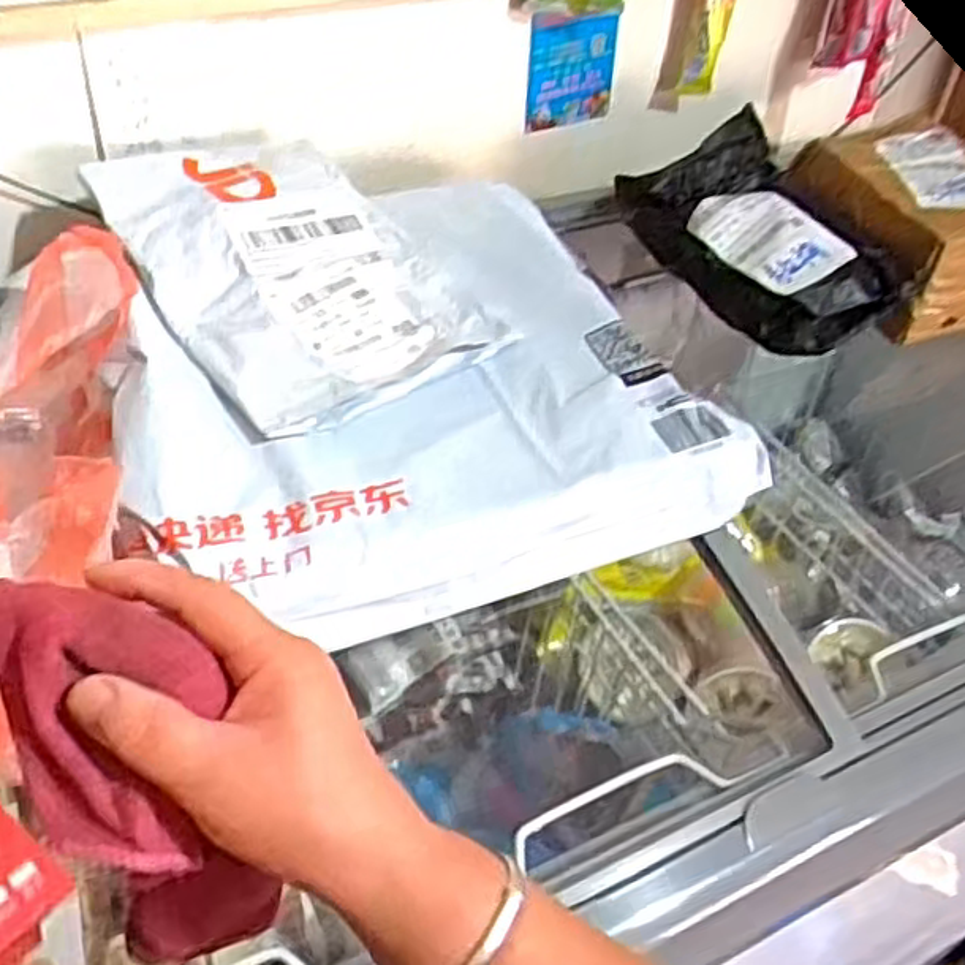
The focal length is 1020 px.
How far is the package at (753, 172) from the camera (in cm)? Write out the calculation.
Opposite edges: (681, 157), (839, 343)
True size: about 20.2 cm
Size in the image = sqrt((839 - 681)^2 + (343 - 157)^2) = 244 px
Depth = focal length * true size / size in the image = 1020 * 20.2 / 244 = 84.4 cm
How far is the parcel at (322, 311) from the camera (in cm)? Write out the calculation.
Opposite edges: (81, 169), (514, 336)
True size: about 31.4 cm
Size in the image = sqrt((514 - 81)^2 + (336 - 169)^2) = 464 px
Depth = focal length * true size / size in the image = 1020 * 31.4 / 464 = 69.0 cm
